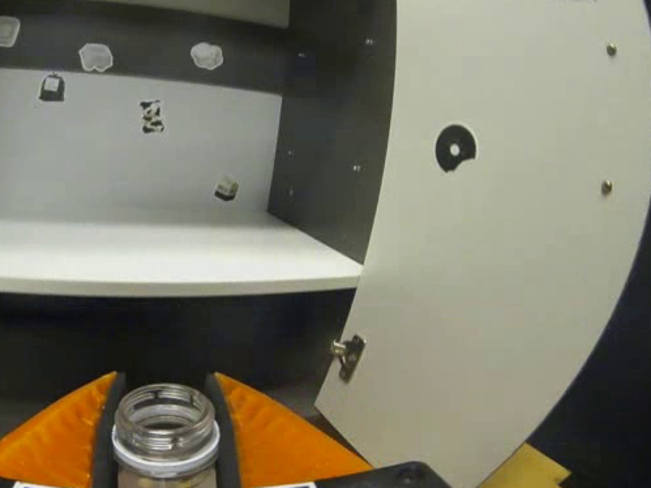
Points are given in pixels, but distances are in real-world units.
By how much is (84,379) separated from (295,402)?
9.45 inches

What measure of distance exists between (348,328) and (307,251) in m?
0.106

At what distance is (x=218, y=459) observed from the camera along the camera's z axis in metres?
0.094

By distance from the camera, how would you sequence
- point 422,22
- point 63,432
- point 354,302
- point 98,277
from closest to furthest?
1. point 63,432
2. point 98,277
3. point 422,22
4. point 354,302

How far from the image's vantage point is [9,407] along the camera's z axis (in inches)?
11.73

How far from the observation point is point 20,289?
24.1 centimetres

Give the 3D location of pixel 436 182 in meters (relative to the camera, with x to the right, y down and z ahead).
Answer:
(0.094, -0.054, 0.336)

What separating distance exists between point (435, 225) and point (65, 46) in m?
0.480

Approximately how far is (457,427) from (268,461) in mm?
262

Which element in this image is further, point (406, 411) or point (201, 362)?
point (201, 362)

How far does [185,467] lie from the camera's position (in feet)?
0.299

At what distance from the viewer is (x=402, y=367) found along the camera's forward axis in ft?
1.169

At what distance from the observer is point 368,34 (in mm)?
399

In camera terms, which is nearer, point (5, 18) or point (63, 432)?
point (63, 432)

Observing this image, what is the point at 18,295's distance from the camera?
0.449 m

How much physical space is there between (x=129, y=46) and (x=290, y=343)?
48.1cm

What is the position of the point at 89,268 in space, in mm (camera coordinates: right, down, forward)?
(-185, 26, 293)

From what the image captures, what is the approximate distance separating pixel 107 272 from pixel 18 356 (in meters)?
0.229

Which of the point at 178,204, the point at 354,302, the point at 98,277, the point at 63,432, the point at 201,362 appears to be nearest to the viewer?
the point at 63,432

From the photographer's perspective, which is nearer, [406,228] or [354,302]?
[406,228]

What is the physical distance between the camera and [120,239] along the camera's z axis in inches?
14.97

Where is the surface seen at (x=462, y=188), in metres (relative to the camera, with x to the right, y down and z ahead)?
(0.110, -0.044, 0.313)

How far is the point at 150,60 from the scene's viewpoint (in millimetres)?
452
